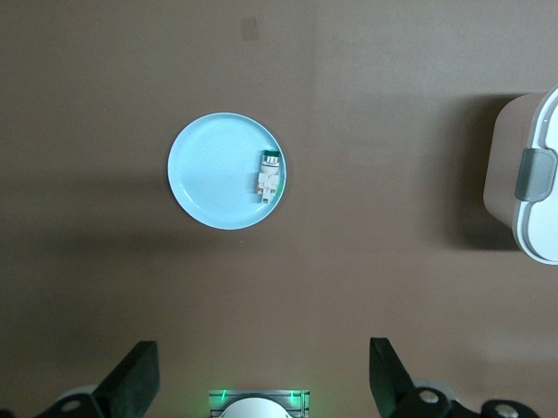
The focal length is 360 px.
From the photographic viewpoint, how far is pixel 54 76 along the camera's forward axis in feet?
1.794

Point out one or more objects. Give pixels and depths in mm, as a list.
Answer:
- light blue plate (208, 172): 579 mm
- box (544, 185): 420 mm

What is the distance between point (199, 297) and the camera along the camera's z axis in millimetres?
642

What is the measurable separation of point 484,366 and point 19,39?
37.88 inches

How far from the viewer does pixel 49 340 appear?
67.2 cm

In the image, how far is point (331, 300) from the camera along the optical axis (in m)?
0.639

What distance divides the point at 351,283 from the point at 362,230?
101 millimetres

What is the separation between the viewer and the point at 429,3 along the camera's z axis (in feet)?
1.669

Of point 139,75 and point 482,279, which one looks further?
point 482,279

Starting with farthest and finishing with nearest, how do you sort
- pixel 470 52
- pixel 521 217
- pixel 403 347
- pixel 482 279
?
1. pixel 403 347
2. pixel 482 279
3. pixel 470 52
4. pixel 521 217

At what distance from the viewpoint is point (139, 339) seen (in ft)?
2.190

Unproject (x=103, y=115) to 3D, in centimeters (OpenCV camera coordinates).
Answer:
(-27.1, -14.5, 56.1)

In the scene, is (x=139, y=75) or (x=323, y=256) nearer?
(x=139, y=75)

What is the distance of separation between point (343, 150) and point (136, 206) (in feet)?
1.153

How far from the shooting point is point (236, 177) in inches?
22.85

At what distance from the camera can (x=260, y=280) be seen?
631mm

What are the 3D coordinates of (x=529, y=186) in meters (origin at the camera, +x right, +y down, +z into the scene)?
(0.303, -0.027, 0.421)

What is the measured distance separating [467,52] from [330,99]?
214mm
